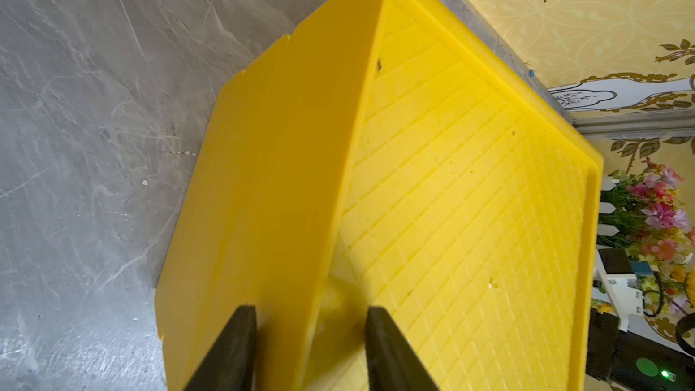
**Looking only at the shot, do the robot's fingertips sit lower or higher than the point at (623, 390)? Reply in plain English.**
The robot's fingertips are higher in the shot.

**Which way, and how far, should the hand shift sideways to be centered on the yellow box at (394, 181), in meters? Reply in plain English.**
Lining my fingers up with the yellow box at (394, 181) takes a sideways move of 0.031 m right.

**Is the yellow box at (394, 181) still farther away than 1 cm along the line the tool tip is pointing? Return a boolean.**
true

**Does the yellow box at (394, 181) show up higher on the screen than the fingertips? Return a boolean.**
True.

